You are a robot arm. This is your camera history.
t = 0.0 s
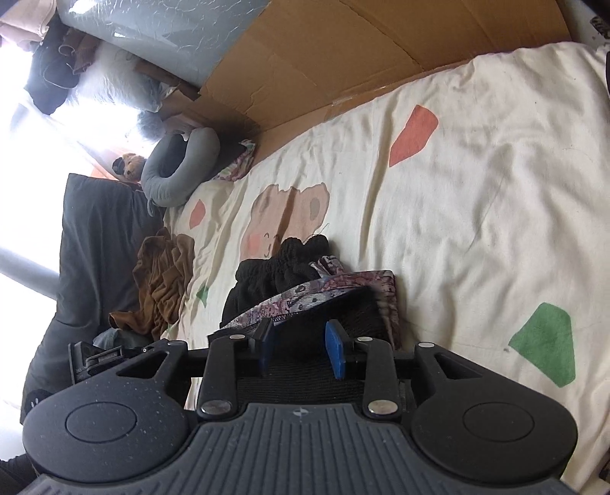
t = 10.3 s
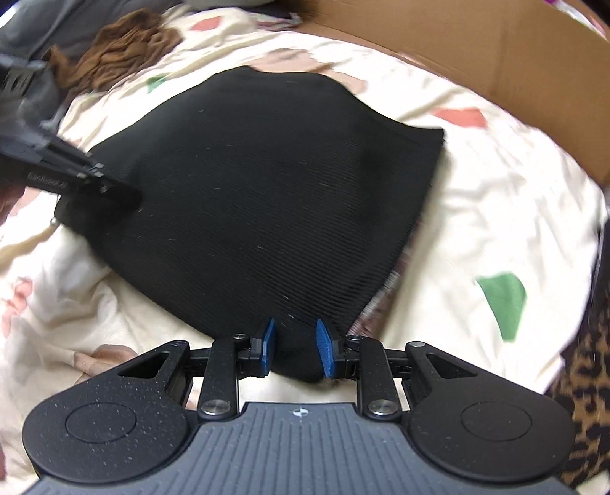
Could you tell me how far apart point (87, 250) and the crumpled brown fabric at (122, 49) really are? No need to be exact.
508 millimeters.

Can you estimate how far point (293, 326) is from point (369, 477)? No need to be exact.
120 millimeters.

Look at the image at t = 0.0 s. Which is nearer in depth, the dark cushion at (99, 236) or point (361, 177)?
Point (361, 177).

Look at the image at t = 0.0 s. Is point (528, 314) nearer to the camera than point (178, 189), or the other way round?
Point (528, 314).

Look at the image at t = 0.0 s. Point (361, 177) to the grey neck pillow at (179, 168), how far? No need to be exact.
549 millimeters.

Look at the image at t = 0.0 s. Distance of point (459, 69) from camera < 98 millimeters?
No.

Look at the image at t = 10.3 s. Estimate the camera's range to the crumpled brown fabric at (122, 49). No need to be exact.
380 millimeters.

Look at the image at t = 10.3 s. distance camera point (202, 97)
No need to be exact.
260 millimeters.

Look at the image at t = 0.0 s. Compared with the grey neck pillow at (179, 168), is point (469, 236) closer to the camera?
Yes.

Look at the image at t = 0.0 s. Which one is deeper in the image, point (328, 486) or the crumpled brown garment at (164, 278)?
The crumpled brown garment at (164, 278).

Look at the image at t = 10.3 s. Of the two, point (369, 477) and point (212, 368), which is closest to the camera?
Point (369, 477).

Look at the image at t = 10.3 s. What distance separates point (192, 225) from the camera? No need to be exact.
187 millimeters.

